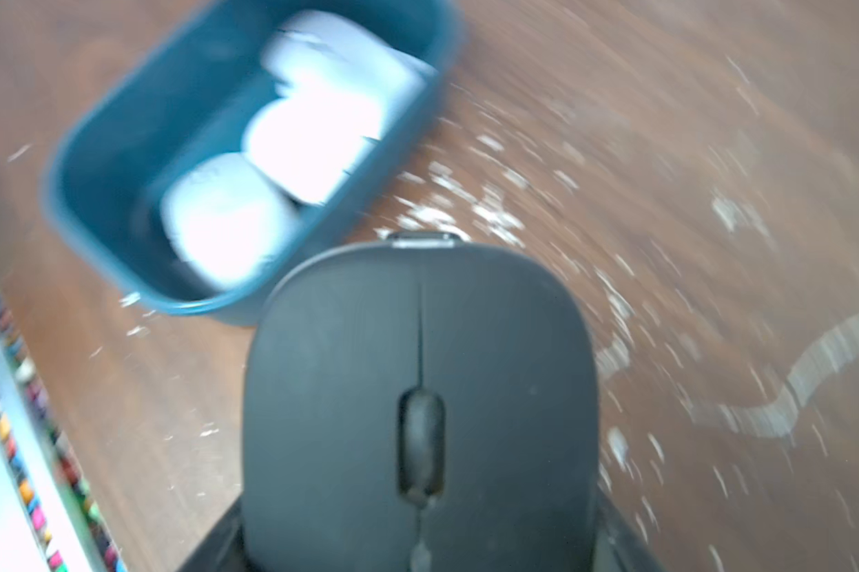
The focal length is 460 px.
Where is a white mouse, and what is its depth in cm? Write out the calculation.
Location: (228, 216)
Opposite edges: (184, 260), (266, 178)
Size in the image = sqrt((266 - 184)^2 + (260 - 178)^2) = 116 px
True size ≈ 6.4 cm
Distance from the camera = focal length * true size / size in the image = 460 * 6.4 / 116 = 25.4 cm
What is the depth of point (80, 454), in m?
0.264
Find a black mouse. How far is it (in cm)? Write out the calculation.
Location: (421, 497)
Opposite edges: (242, 452), (596, 452)
Size in the image = 596 - 242 = 354 px
True size ≈ 5.3 cm
Distance from the camera = focal length * true size / size in the image = 460 * 5.3 / 354 = 6.9 cm
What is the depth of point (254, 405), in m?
0.070
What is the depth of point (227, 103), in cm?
33.8
